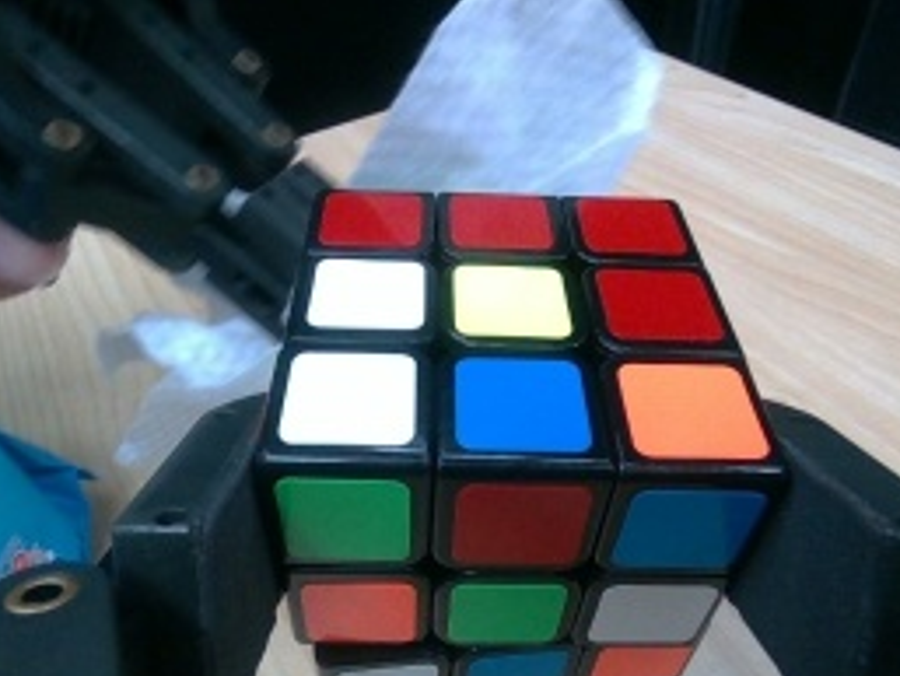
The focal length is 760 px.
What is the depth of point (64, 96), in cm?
12.6
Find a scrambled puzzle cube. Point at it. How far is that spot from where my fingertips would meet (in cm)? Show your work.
Where the fingertips would meet: at (486, 474), depth ≈ 11.2 cm
Scrambled puzzle cube: at (523, 464), depth ≈ 7.3 cm
Forward = object depth - fingertip depth = 7.3 - 11.2 = -3.9 cm
Right of the fingertips ≈ 0.0 cm
Down from the fingertips ≈ -0.4 cm
Distance = √(forward² + right² + down²) = √((-3.9)² + 0.0² + (-0.4)²) = 3.9 cm
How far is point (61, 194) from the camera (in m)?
0.124
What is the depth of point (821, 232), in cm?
33.4
